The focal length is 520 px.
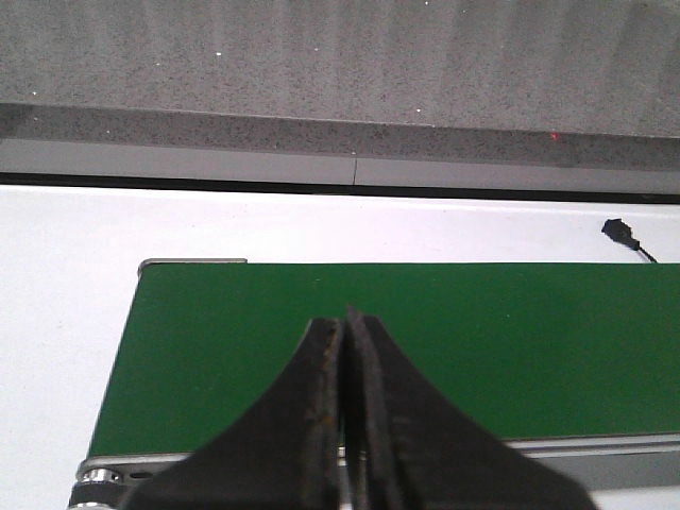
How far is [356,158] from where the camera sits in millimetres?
575

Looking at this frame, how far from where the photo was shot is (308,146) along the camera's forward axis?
557 mm

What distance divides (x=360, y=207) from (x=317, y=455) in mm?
522

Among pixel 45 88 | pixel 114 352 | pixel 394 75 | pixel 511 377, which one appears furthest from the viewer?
pixel 394 75

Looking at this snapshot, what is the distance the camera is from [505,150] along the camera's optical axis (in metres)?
0.57

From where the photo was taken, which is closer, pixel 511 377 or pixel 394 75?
pixel 511 377

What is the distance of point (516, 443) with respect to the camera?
30.7 centimetres

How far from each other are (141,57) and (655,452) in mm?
612

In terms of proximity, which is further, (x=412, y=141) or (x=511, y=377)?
(x=412, y=141)

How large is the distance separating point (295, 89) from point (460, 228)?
9.39 inches

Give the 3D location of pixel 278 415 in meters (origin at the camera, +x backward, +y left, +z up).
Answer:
(-0.076, 0.009, -0.027)

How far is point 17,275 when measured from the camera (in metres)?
0.46

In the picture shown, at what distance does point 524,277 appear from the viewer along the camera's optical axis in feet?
1.36

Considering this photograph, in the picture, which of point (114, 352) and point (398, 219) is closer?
point (114, 352)

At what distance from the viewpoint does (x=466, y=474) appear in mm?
61

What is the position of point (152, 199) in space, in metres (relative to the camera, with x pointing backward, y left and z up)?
(-0.565, 0.203, 0.034)

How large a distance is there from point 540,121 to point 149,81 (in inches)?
16.73

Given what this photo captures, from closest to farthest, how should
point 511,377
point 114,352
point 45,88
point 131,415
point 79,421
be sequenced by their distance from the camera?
point 131,415 → point 511,377 → point 79,421 → point 114,352 → point 45,88

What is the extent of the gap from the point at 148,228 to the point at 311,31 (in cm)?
37.1

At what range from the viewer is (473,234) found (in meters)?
0.56

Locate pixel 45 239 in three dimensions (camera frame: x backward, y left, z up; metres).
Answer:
(-0.503, 0.283, -0.008)

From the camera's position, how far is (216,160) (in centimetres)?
56.7

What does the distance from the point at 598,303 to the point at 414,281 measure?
5.51 inches
